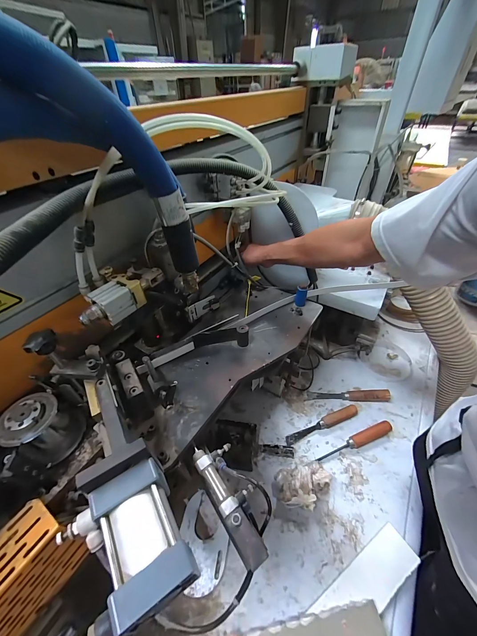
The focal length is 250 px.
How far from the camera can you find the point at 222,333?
0.52 metres

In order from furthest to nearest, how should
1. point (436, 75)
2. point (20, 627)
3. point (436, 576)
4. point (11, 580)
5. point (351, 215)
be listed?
point (436, 75)
point (351, 215)
point (436, 576)
point (20, 627)
point (11, 580)

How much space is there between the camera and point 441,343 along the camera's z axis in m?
0.94

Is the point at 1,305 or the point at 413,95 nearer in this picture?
the point at 1,305

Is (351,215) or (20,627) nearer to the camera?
(20,627)

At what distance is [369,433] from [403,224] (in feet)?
1.88

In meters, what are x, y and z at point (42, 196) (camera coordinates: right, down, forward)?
(-0.269, -0.167, 0.347)

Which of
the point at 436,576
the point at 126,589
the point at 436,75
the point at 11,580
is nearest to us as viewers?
the point at 126,589

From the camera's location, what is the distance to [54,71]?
0.21 meters

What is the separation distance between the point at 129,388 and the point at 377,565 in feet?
1.98

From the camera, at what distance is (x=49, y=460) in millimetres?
375

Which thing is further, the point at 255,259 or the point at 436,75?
the point at 436,75

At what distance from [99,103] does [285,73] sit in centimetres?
76.6

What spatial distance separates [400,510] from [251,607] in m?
0.38

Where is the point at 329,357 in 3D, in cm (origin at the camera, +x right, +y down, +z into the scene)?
(32.2, 14.2, 89.8)

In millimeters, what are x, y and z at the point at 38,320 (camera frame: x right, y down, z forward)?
(-307, 4, 388)

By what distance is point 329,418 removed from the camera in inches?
27.85

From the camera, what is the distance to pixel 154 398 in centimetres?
45.1

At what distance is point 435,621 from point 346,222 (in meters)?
0.71

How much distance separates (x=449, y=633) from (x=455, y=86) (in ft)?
5.81

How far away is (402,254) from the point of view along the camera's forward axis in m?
0.34

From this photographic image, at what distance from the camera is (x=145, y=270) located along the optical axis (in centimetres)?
46.1

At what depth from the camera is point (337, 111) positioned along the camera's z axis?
82.3cm
